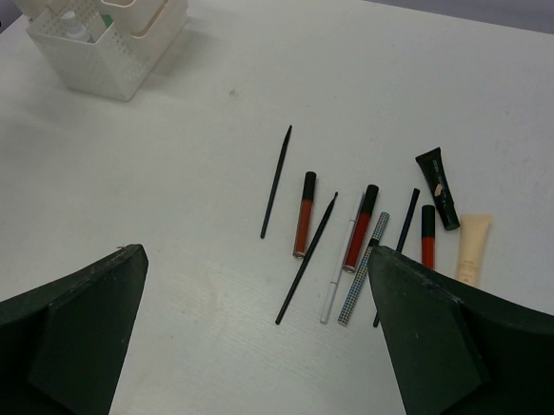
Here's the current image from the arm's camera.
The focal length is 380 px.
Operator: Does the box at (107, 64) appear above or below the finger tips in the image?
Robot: Above.
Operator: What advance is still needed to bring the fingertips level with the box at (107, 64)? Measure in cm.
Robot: About 36.6 cm.
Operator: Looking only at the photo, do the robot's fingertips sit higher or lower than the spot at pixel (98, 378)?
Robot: Higher.
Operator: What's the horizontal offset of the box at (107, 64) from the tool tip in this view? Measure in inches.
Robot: Left by 7.6 in.
